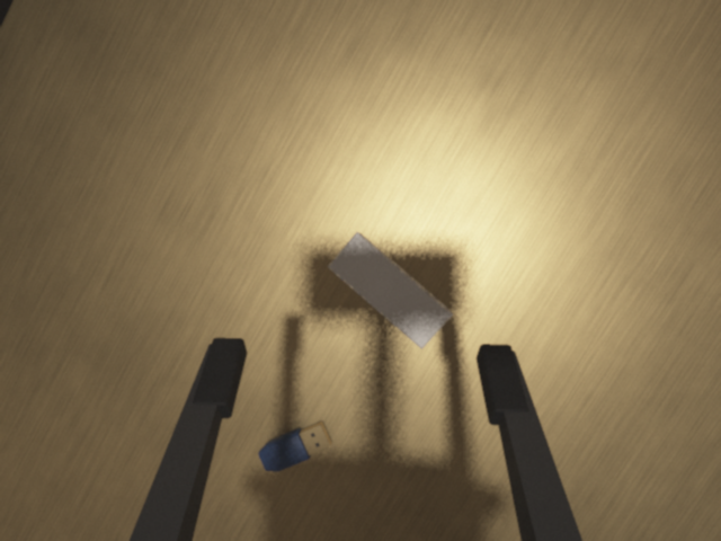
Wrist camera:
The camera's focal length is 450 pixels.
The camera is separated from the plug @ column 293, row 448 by 22.3 centimetres.
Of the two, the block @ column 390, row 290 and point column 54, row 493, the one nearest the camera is the block @ column 390, row 290.
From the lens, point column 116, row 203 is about 23.9 centimetres away.
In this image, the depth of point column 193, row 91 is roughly 23.2 centimetres.
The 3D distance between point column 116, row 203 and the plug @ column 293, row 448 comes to 15.6 centimetres.
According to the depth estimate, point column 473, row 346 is 22.0 centimetres from the camera.
